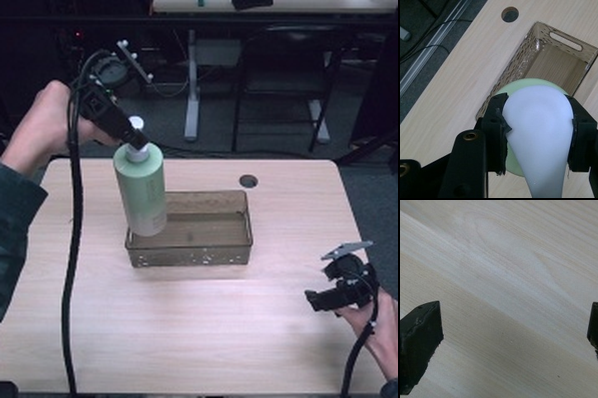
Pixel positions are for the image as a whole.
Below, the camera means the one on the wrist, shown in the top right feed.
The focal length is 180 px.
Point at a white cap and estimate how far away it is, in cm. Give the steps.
Pixel: (538, 124)
Opposite edges: (508, 141), (571, 141)
Apparent size = 571 - 508 = 63 px
Actual size: about 2.9 cm
Depth = focal length * actual size / apparent size = 180 * 2.9 / 63 = 8.3 cm
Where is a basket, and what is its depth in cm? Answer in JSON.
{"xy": [555, 58], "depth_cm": 45.6}
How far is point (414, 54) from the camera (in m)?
1.283
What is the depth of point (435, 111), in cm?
48.7
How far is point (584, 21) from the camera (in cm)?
46.3
